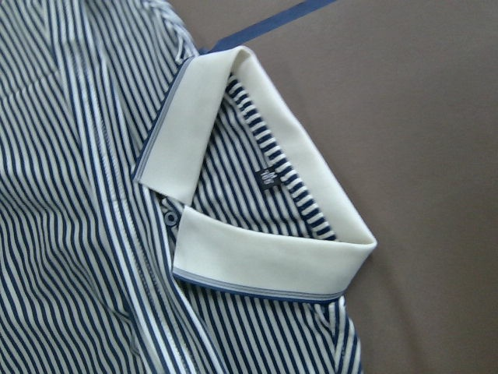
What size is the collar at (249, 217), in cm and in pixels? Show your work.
Physical span: about 16.7 cm
Edges: (168, 92), (302, 299)
Apparent span = sqrt((302 - 168)^2 + (299 - 92)^2) = 247 px
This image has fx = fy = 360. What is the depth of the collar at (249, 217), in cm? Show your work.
Depth = focal length * physical span / apparent span = 360 * 16.7 / 247 = 24.3 cm
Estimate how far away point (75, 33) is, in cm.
28.4
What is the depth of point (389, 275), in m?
0.232
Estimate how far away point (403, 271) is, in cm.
23.1
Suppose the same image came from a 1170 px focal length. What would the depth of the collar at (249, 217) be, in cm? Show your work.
Depth = focal length * physical span / apparent span = 1170 * 16.7 / 247 = 79.1 cm
